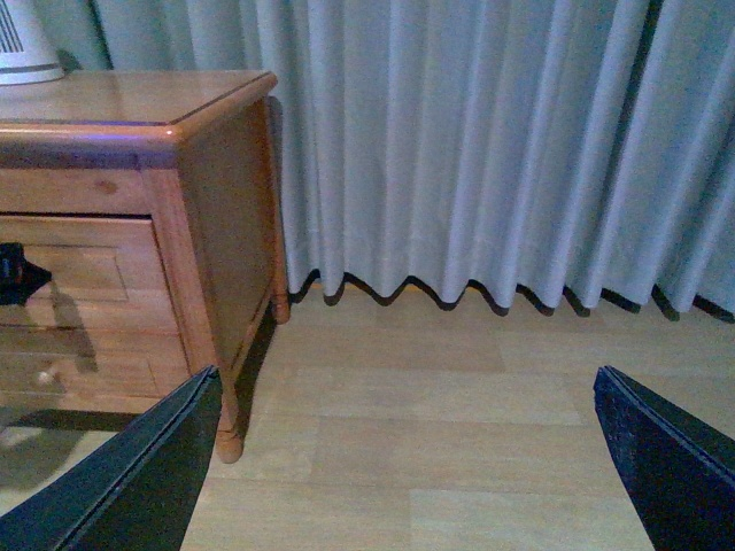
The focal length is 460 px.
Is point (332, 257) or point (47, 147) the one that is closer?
point (47, 147)

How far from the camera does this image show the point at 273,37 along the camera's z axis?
2.514 ft

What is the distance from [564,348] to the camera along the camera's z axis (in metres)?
0.910

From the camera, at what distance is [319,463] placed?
0.692 metres

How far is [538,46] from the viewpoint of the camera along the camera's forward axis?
2.494ft

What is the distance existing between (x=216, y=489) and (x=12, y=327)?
0.337 meters

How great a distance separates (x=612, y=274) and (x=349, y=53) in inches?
28.50

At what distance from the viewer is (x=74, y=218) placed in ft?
1.578

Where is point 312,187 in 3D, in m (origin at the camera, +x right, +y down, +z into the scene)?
(-0.112, -0.191, 0.937)

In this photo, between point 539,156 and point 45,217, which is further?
point 539,156

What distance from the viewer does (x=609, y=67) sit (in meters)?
0.746

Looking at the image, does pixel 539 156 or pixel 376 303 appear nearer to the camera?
pixel 539 156

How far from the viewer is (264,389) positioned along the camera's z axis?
2.680 feet

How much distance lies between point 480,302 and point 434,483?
1.583 feet

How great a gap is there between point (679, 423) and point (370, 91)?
83.8 centimetres

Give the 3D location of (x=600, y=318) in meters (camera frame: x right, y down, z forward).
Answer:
(0.508, 0.082, 0.996)

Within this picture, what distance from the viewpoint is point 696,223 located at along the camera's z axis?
89.7 centimetres
